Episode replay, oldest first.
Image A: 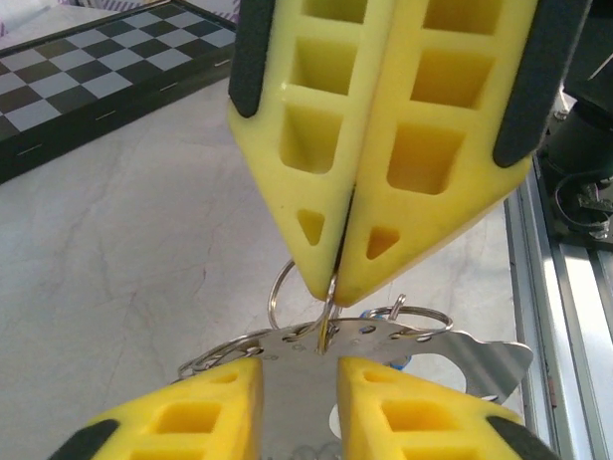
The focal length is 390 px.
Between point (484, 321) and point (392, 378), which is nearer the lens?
point (392, 378)
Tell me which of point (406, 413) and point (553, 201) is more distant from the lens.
point (553, 201)
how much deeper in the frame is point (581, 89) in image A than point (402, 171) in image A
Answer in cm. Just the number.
24.8
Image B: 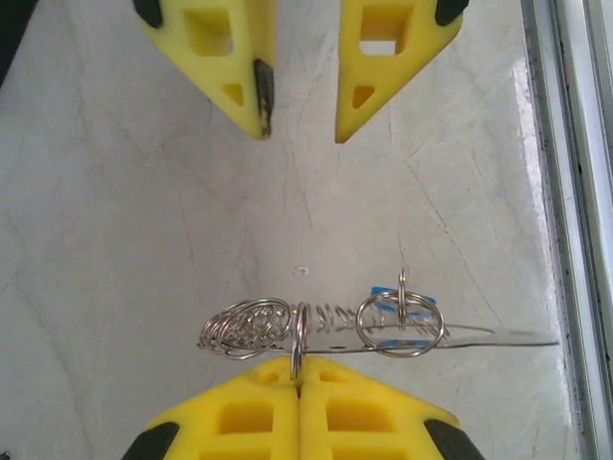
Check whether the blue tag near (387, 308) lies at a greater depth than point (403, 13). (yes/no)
Yes.
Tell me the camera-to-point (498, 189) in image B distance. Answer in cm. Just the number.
26.0
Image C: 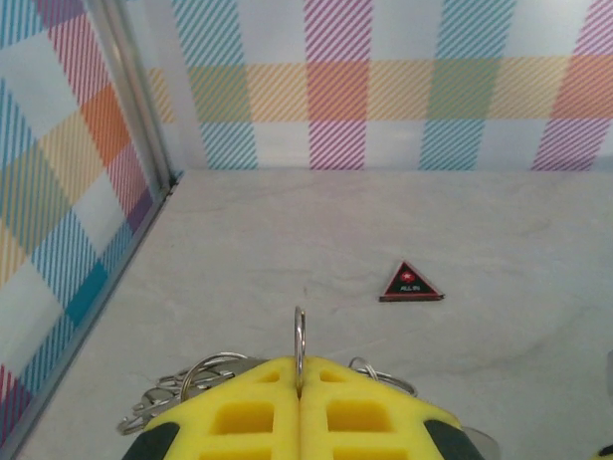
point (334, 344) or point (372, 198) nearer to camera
point (334, 344)
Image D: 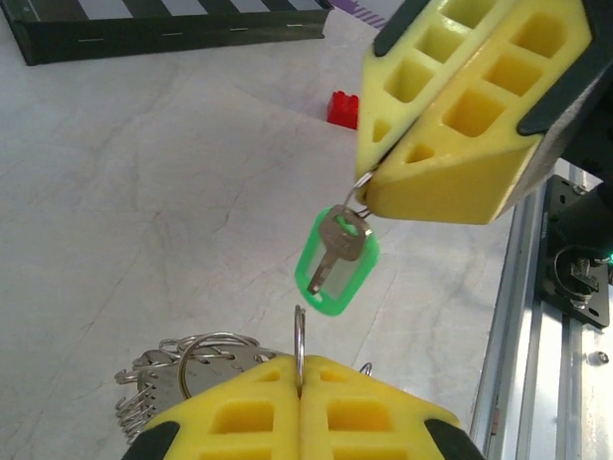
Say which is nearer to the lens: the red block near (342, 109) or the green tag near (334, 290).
green tag
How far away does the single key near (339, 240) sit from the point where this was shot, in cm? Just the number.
10.7
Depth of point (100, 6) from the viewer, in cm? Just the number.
36.7
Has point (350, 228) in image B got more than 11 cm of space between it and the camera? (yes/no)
Yes.
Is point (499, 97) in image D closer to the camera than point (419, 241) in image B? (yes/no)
Yes.
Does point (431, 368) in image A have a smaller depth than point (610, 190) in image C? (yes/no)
Yes.
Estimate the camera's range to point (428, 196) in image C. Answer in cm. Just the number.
56.7
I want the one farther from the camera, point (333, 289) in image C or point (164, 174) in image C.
point (164, 174) in image C
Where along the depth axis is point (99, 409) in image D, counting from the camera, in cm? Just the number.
21.7
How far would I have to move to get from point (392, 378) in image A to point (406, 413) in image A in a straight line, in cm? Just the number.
0.7
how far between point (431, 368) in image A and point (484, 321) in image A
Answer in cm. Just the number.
5.9
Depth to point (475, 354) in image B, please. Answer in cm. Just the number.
25.3
